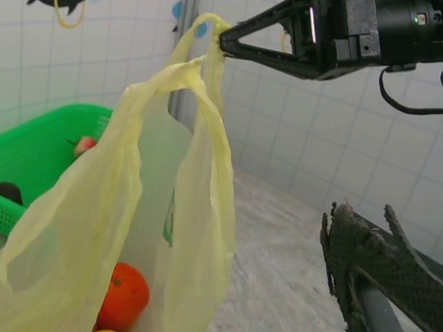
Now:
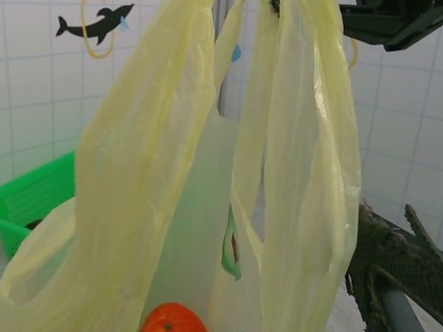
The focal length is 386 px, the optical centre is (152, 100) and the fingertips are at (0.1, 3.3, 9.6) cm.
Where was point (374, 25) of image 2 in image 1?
[299, 69]
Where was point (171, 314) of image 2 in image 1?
[120, 272]
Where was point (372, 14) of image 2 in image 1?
[297, 62]
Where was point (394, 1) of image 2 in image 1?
[313, 54]
